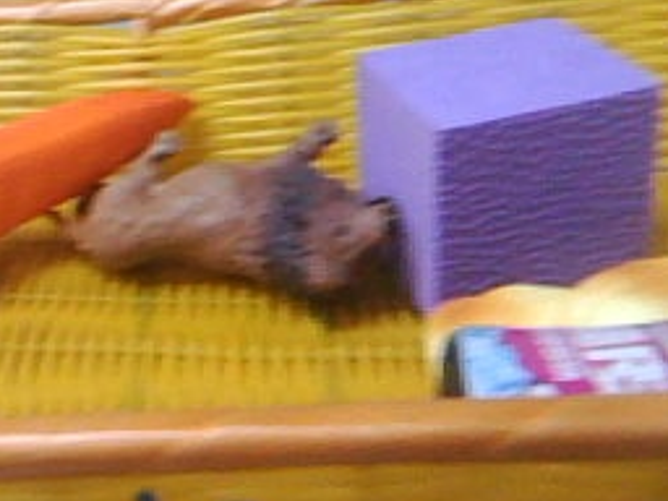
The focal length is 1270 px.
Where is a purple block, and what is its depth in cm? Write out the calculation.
Position in the image: (507, 136)
Edge pixels: (364, 185), (657, 132)
Apparent size = √((657 − 364)² + (185 − 132)²) = 298 px
Physical size ≈ 7.9 cm
Distance = focal length × physical size ÷ apparent size = 1270 × 7.9 ÷ 298 = 33.7 cm
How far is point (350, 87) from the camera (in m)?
0.43
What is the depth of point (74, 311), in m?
0.36
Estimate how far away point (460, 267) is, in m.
0.33
